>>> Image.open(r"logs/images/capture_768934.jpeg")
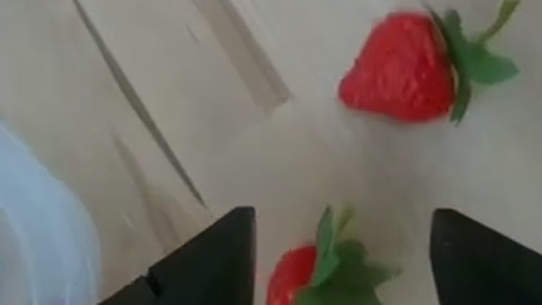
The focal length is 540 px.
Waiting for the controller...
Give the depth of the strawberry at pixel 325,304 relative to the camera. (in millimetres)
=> roughly 141 mm
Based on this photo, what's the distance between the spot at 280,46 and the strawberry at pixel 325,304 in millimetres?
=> roughly 82 mm
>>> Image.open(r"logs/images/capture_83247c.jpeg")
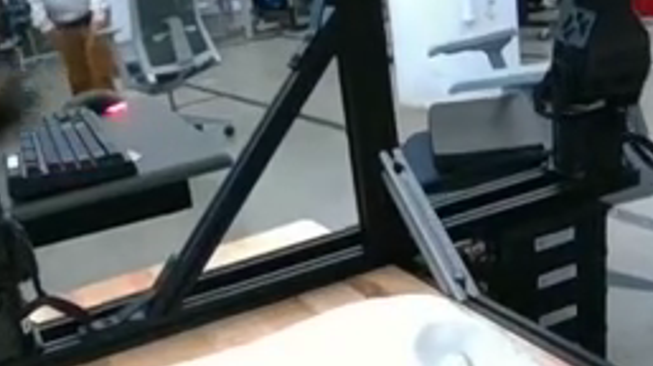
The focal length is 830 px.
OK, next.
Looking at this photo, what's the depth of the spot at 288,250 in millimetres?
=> roughly 798 mm
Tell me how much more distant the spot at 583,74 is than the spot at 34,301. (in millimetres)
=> roughly 180 mm
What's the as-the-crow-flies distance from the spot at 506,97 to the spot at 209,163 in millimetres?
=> roughly 1816 mm
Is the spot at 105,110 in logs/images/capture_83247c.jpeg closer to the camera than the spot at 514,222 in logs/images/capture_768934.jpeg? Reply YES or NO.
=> NO
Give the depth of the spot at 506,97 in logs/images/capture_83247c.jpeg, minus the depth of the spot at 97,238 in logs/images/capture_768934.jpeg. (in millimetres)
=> 2487 mm
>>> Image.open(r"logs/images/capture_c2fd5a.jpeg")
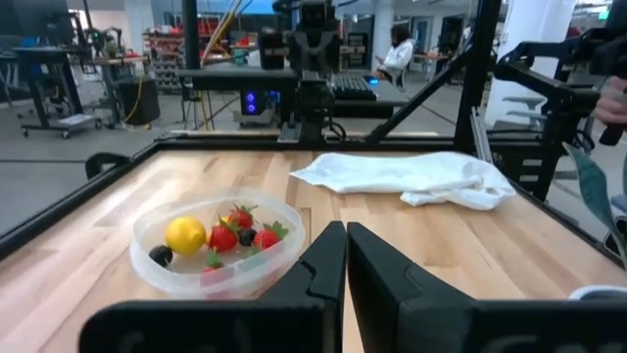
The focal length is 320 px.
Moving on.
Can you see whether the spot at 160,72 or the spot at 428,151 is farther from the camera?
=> the spot at 160,72
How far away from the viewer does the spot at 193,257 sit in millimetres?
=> roughly 377 mm
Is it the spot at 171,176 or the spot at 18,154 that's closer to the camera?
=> the spot at 171,176
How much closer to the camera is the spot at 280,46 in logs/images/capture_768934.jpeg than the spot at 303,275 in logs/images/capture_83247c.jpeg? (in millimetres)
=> 582 mm
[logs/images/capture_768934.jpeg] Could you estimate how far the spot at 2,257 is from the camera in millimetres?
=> roughly 188 mm
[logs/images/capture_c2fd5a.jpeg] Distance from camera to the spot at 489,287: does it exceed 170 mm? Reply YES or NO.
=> YES
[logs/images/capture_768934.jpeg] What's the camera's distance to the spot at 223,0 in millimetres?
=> roughly 178 mm
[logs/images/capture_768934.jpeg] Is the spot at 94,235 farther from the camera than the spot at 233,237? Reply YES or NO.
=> YES
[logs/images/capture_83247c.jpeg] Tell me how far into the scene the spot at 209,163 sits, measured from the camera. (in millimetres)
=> roughly 1001 mm
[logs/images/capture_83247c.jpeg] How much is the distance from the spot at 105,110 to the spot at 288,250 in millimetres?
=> roughly 707 mm
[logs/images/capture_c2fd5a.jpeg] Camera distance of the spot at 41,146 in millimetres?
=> roughly 2812 mm
